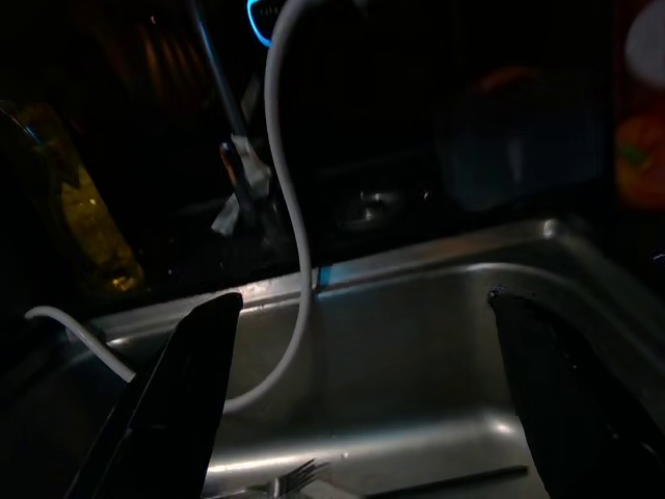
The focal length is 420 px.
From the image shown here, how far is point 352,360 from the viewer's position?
420mm

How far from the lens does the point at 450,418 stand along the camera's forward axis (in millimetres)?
431

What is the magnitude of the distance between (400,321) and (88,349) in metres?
0.328

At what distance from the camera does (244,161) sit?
38.7 cm

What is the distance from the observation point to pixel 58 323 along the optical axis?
1.541ft

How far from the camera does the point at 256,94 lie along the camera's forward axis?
426 mm

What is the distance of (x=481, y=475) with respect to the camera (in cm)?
38.8

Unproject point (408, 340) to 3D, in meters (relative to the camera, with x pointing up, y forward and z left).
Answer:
(-0.096, 0.405, -0.075)

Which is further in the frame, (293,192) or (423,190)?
(423,190)

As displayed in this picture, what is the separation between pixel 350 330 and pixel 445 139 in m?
0.201

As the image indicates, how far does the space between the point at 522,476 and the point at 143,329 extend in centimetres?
39.6

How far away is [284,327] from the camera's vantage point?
0.415 metres

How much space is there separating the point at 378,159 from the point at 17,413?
0.435m

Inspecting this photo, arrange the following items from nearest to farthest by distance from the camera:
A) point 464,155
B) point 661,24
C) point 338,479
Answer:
point 661,24
point 464,155
point 338,479

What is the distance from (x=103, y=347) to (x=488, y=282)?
389mm

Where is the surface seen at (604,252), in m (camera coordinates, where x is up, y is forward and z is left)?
(-0.008, 0.297, -0.196)

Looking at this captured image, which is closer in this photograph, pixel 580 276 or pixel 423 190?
pixel 580 276

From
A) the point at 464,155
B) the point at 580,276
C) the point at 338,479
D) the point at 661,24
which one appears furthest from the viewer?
the point at 338,479

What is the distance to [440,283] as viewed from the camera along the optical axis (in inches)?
14.89

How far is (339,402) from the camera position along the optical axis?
1.457 feet

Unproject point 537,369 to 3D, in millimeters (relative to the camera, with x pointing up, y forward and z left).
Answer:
(-26, 83, -41)

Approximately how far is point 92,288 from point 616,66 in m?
0.541

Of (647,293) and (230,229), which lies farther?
(230,229)
